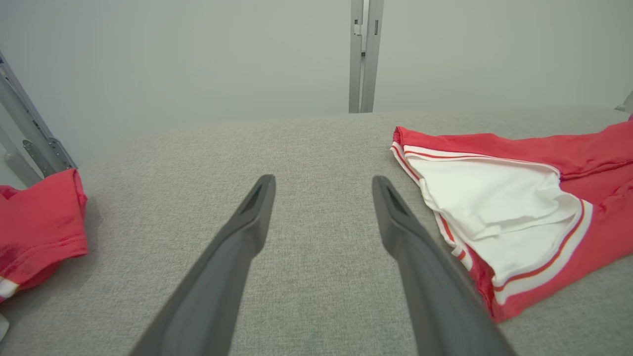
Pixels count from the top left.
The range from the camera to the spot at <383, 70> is 70.6 cm.
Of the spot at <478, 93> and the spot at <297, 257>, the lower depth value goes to the spot at <297, 257>.
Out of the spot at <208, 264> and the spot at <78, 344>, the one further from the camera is the spot at <78, 344>.
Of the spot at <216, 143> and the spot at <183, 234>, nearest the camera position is the spot at <183, 234>.
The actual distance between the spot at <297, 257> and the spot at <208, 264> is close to 15.1 cm.
